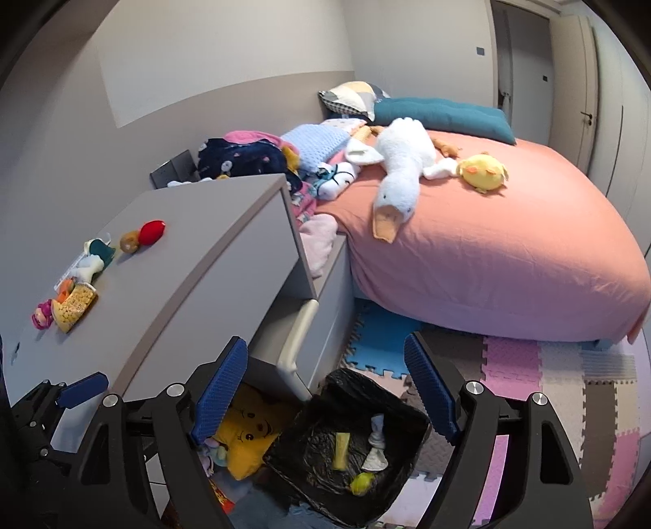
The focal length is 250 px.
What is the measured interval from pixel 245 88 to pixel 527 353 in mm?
1652

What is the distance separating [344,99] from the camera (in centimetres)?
145.5

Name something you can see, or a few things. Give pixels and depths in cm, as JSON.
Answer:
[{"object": "drawer handle", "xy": [295, 346], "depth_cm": 52.6}]

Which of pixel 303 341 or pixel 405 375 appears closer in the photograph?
pixel 303 341

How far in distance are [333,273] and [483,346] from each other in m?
0.69

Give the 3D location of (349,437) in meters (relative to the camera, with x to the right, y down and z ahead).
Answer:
(0.076, 0.531, 0.683)

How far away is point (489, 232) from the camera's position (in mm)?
645

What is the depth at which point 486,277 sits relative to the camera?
0.68 meters

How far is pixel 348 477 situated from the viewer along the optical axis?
0.58 metres

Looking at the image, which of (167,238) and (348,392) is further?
(348,392)

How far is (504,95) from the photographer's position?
2.33 m

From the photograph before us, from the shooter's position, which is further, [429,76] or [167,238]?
[429,76]

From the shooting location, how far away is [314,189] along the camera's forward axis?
0.80m

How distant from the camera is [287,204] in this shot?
16.72 inches

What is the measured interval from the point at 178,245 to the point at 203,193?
0.531 ft

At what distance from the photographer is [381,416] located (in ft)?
2.21

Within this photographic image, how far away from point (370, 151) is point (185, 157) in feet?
2.33

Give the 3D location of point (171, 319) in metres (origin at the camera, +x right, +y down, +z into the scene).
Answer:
(-0.162, 0.048, 0.224)
